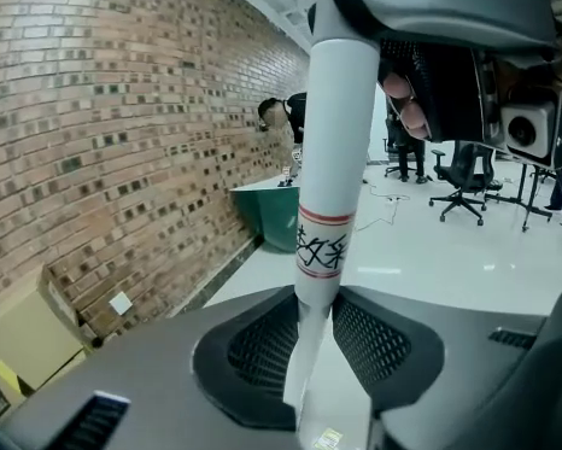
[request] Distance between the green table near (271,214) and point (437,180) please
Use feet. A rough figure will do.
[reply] 9ft
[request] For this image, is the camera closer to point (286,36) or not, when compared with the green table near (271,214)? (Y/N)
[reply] N
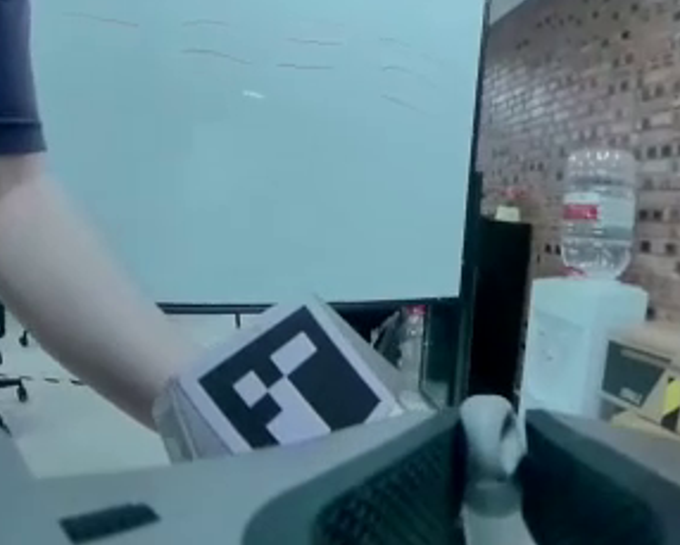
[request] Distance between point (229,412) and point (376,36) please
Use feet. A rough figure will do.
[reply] 3ft
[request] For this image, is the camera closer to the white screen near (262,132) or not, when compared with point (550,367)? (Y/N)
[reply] Y
